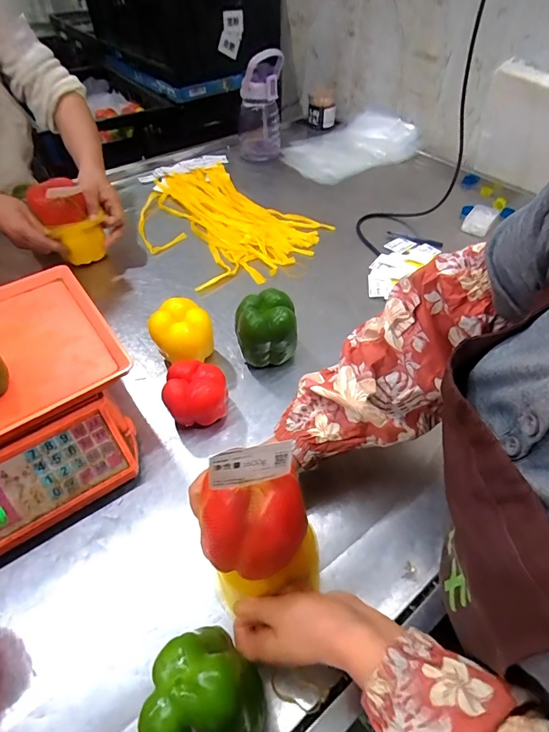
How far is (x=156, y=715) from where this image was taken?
251 mm

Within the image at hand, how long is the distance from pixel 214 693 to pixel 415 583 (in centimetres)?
22.9

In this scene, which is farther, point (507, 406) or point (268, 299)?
point (268, 299)

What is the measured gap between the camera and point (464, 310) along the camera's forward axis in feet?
1.098

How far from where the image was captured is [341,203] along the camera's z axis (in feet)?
2.937

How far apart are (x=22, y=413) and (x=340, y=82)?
126.8cm

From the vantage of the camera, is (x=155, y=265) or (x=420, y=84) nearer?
(x=155, y=265)

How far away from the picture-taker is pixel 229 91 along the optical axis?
123.6cm

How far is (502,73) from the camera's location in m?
0.733

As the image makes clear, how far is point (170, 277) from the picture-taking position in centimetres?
72.1

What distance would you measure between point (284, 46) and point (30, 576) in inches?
58.34

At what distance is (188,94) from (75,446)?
1181 millimetres

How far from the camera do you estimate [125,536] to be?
1.413 feet

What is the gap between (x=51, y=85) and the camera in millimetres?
763

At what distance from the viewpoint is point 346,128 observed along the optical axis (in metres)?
1.130

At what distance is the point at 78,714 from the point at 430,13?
52.56 inches

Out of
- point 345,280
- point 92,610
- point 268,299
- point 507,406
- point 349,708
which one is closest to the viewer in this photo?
point 507,406

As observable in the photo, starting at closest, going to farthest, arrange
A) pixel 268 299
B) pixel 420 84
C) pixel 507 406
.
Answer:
1. pixel 507 406
2. pixel 268 299
3. pixel 420 84

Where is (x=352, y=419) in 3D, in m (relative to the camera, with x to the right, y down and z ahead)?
(0.081, 0.055, 0.404)

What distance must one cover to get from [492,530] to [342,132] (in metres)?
1.199

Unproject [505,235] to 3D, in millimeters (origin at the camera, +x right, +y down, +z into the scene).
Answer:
(181, -102, 304)

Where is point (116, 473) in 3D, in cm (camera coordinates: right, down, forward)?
(-17.9, 12.2, 44.1)

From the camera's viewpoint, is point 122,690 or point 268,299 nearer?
point 122,690
